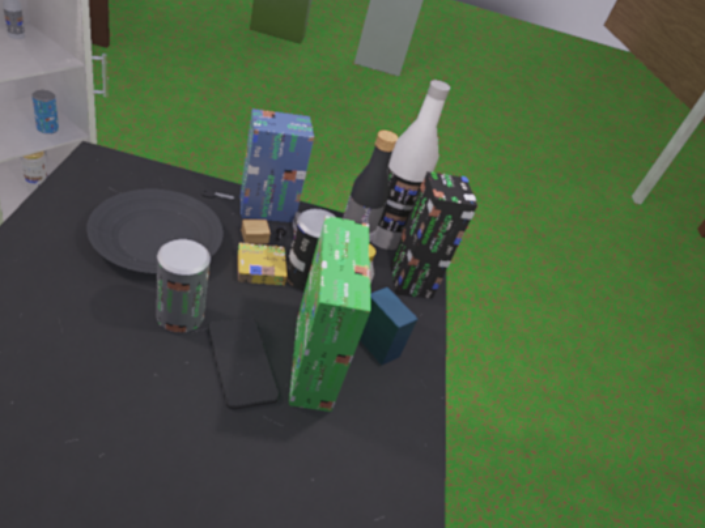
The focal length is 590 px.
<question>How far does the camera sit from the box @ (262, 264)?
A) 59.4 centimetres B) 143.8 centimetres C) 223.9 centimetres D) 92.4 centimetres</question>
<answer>D</answer>
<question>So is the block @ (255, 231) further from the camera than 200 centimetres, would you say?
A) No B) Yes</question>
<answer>A</answer>
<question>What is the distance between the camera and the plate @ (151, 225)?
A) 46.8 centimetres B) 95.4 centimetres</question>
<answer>B</answer>
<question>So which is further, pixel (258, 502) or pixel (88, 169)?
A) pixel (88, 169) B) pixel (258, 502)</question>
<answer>A</answer>
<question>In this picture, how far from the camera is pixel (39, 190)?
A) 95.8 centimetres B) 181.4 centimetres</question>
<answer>A</answer>
